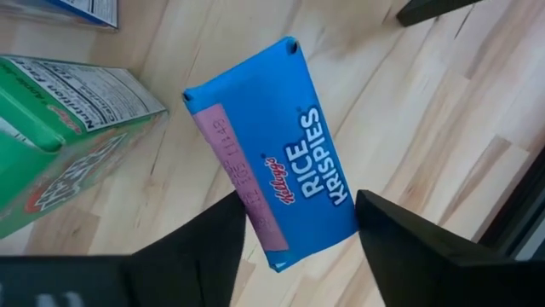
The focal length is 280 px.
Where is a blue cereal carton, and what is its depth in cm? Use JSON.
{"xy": [254, 107], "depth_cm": 7.9}
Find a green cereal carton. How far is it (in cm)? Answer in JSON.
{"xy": [80, 112], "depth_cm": 10.5}
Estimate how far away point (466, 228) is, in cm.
25.1
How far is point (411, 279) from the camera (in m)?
0.070
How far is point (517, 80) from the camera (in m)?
0.224
